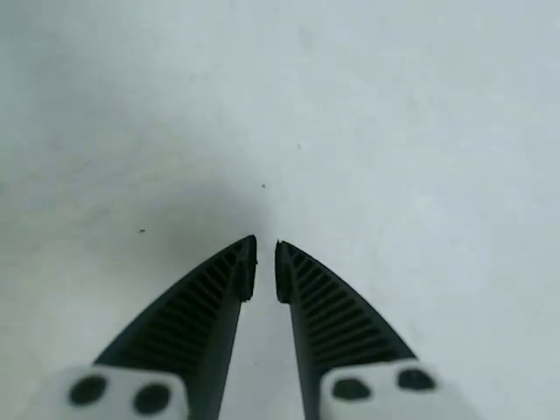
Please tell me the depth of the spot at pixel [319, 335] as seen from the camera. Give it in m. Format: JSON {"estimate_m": 0.095}
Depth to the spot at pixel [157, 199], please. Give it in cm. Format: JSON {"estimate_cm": 14.0}
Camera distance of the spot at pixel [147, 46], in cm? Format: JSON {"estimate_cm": 12.3}
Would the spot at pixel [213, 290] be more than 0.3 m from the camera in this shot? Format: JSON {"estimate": false}
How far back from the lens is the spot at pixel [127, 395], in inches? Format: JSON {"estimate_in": 2.9}
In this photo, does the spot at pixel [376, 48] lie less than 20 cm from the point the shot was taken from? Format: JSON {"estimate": true}
